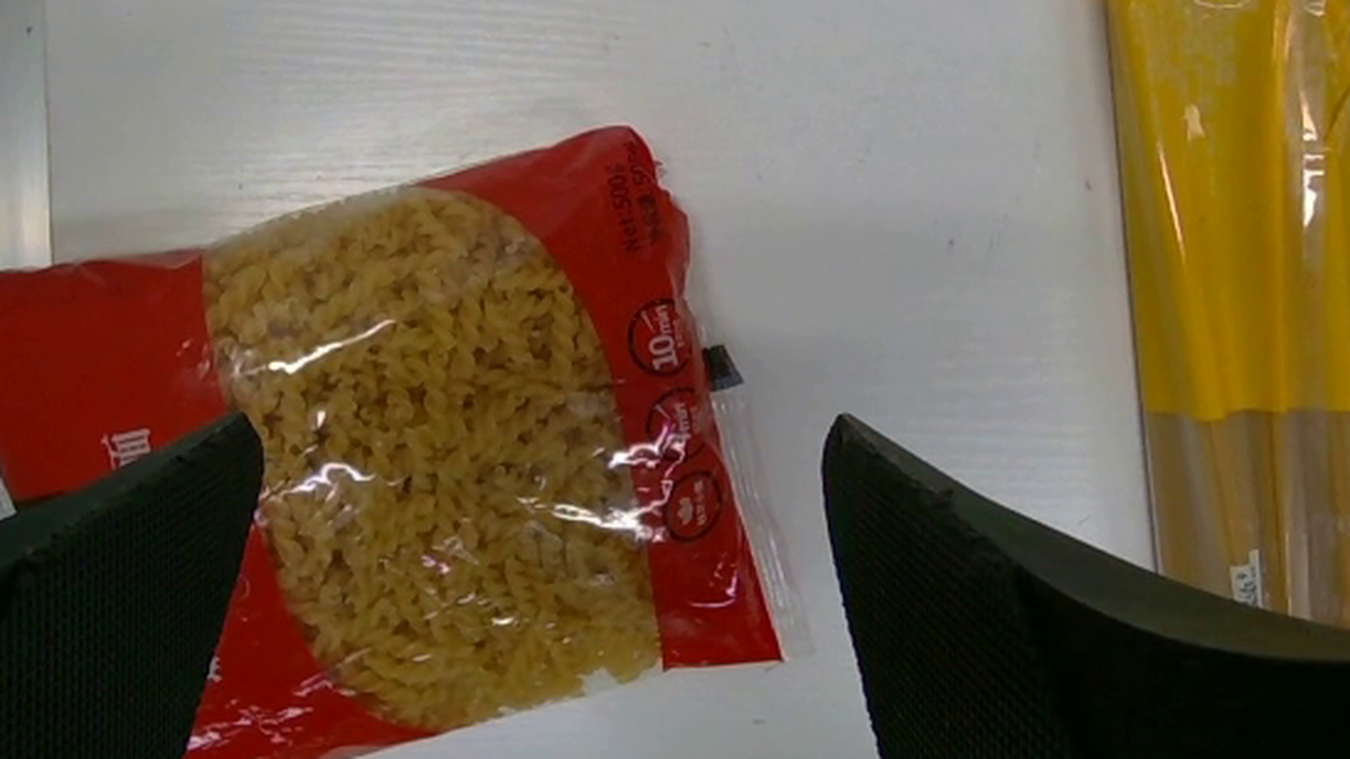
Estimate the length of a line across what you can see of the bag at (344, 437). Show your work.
True size ~ 16.0 cm
Endpoints: (292, 215), (416, 738)
Size in pixels = sqrt((416 - 292)**2 + (738 - 215)**2) = 537 px
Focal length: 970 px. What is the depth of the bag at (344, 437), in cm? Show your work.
Depth = focal length * true size / size in pixels = 970 * 16.0 / 537 = 28.9 cm
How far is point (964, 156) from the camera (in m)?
0.314
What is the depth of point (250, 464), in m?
0.143
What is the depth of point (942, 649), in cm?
9.7
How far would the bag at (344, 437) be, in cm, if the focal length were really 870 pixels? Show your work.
Depth = focal length * true size / size in pixels = 870 * 16.0 / 537 = 25.9 cm
